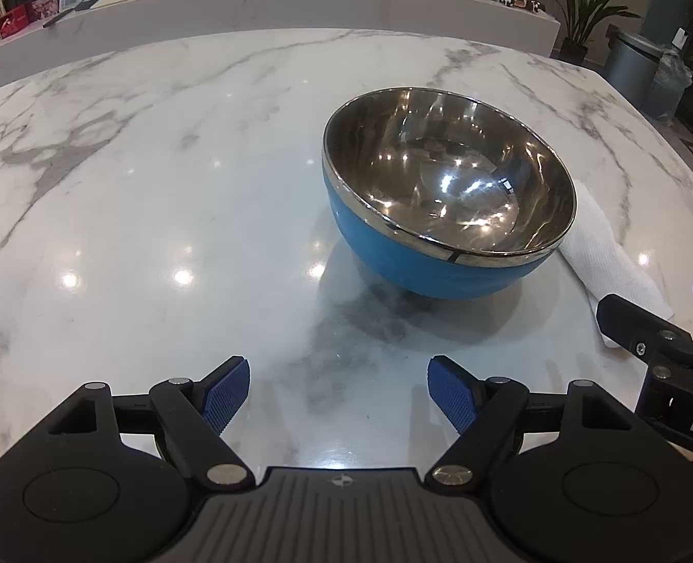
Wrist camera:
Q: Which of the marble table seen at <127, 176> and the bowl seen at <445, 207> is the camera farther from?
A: the marble table
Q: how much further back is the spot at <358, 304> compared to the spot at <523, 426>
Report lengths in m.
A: Close to 0.108 m.
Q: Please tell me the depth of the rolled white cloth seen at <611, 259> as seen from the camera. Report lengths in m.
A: Looks like 0.200 m.
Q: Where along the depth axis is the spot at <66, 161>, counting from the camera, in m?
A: Maybe 0.256 m.
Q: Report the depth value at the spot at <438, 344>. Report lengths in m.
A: 0.193 m from the camera.
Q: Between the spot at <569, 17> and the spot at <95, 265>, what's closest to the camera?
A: Should be the spot at <95, 265>.
